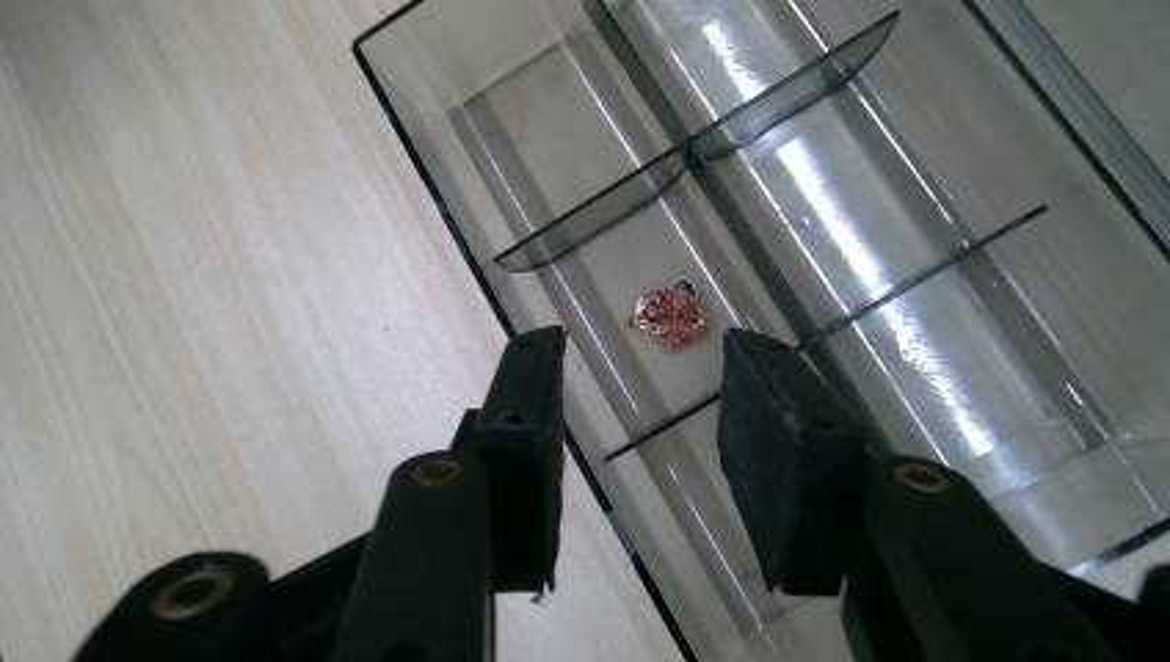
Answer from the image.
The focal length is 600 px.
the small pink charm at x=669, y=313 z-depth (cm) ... 17
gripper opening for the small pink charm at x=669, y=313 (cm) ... 2
